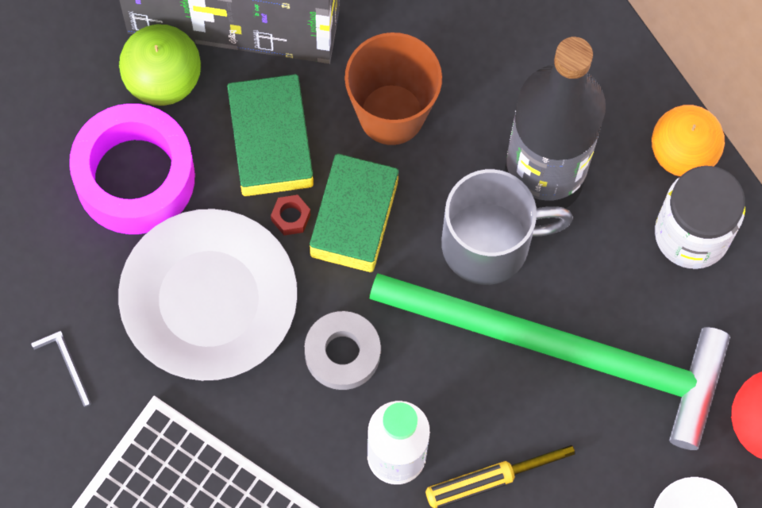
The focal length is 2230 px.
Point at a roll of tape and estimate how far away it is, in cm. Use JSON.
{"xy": [116, 132], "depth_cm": 208.2}
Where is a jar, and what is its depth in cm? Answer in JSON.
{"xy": [700, 217], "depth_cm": 198.8}
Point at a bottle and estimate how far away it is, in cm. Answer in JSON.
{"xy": [557, 126], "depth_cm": 189.8}
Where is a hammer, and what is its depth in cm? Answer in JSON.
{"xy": [579, 351], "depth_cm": 202.8}
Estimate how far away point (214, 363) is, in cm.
203.3
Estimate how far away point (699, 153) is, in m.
2.054
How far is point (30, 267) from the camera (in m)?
2.072
